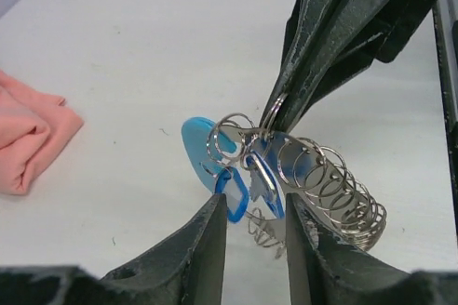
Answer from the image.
Tell me if the tool tip is pointed at the small silver key at (260, 180) with no more than 0.85 in of miss. Answer in JSON.
=> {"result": true}
